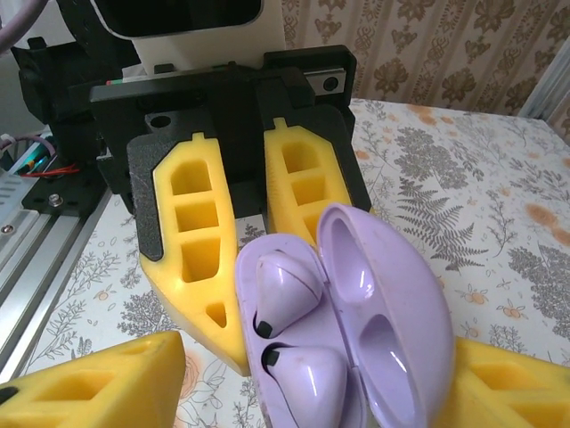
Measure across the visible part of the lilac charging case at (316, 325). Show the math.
Physical span ≈ 4.0 cm
Endpoints: (245, 338), (445, 304)
Apparent span = √((445 − 245)² + (338 − 304)²) = 203 px
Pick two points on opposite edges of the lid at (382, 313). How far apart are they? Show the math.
Physical span ≈ 2.2 cm
Endpoints: (341, 327), (443, 295)
Apparent span = √((443 − 341)² + (327 − 295)²) = 107 px
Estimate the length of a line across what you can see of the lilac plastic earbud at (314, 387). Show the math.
Physical span ≈ 1.2 cm
Endpoints: (280, 387), (346, 387)
Apparent span = 346 − 280 = 66 px
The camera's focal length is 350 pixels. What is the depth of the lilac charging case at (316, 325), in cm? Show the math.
Depth = focal length × physical span / apparent span = 350 × 4.0 / 203 = 6.9 cm
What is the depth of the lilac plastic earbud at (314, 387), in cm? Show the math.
Depth = focal length × physical span / apparent span = 350 × 1.2 / 66 = 6.4 cm
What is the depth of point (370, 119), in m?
0.59
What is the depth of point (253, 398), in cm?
26.6
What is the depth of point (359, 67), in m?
0.68
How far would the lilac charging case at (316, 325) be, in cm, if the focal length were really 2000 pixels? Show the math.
Depth = focal length × physical span / apparent span = 2000 × 4.0 / 203 = 39.4 cm
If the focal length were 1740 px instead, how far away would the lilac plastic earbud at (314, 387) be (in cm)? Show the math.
Depth = focal length × physical span / apparent span = 1740 × 1.2 / 66 = 31.6 cm
